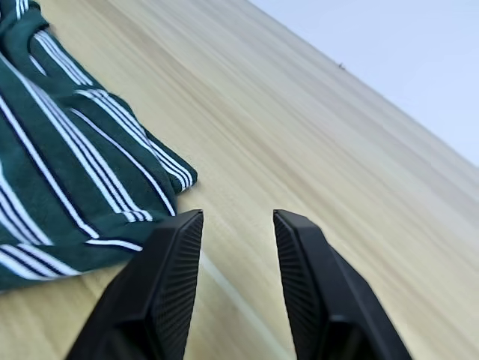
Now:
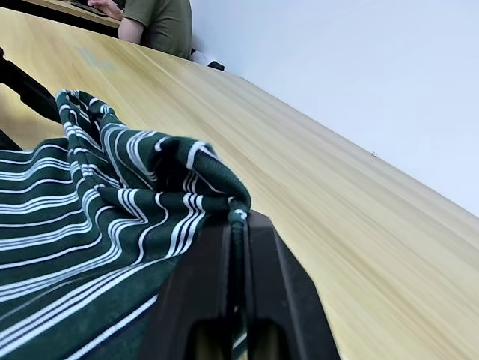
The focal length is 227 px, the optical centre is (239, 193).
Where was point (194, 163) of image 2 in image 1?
moved
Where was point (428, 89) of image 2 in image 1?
out of view
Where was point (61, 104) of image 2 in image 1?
out of view
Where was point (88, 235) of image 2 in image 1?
out of view
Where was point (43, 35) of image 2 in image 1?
out of view
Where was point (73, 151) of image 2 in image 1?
out of view
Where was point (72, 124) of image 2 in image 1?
out of view
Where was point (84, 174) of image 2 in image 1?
out of view
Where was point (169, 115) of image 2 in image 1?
out of view
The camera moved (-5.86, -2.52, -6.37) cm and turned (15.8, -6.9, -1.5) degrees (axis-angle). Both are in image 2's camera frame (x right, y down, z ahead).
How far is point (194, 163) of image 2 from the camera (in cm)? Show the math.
In image 1: it moved, so can't triangulate
Estimated depth ≈ 8.9 cm
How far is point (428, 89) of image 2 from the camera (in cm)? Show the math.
In image 1: out of view, so can't triangulate
Estimated depth ≈ 56.2 cm
